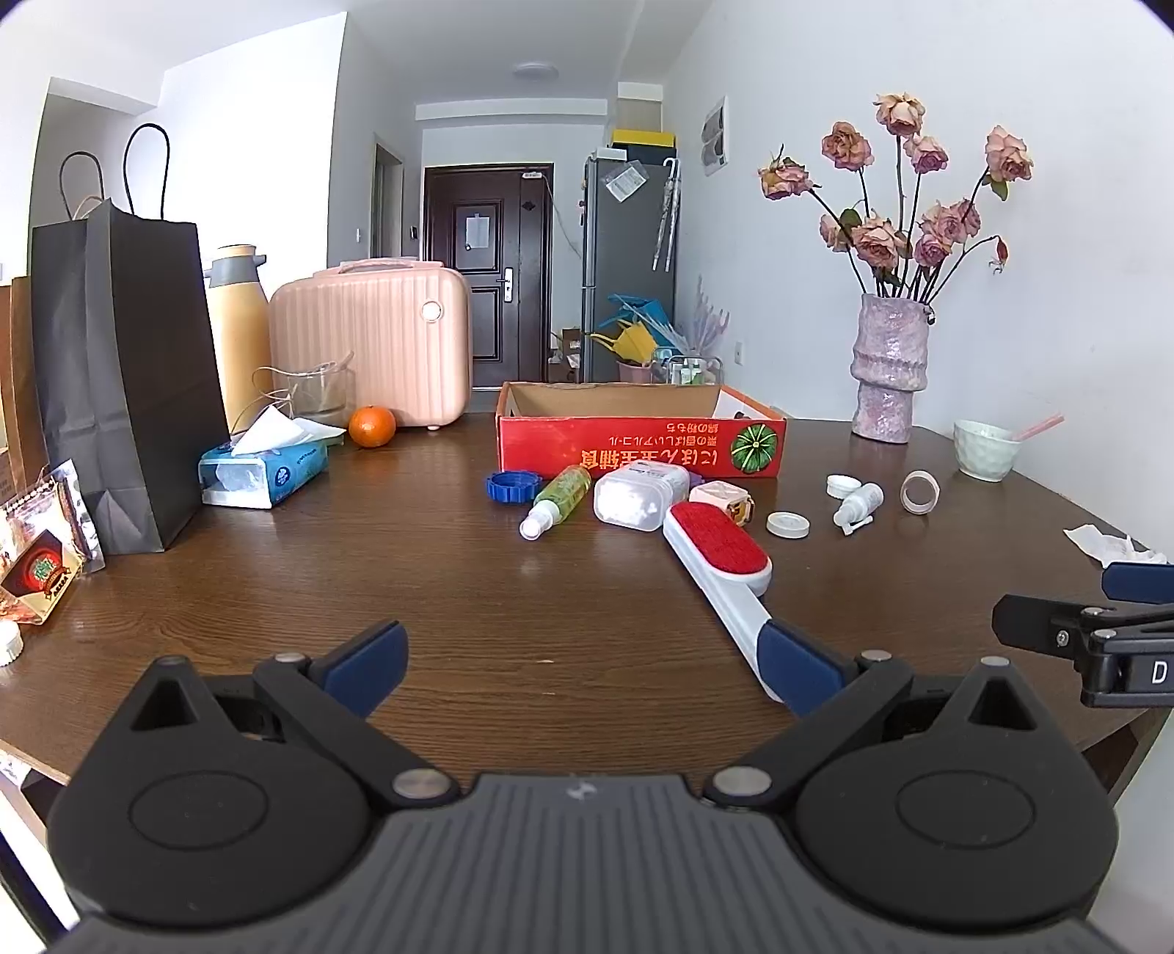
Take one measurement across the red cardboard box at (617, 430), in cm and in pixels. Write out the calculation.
Actual size ≈ 32.0 cm
Opposite edges: (497, 430), (784, 432)
Size in pixels = √((784 − 497)² + (432 − 430)²) = 287 px
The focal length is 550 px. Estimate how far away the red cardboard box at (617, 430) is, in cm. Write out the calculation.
Depth = focal length × actual size / size in pixels = 550 × 32.0 / 287 = 61.3 cm
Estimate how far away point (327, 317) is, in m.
0.689
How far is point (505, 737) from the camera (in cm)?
24.8
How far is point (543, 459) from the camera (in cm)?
58.1
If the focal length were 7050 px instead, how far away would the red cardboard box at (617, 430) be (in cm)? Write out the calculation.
Depth = focal length × actual size / size in pixels = 7050 × 32.0 / 287 = 786.1 cm
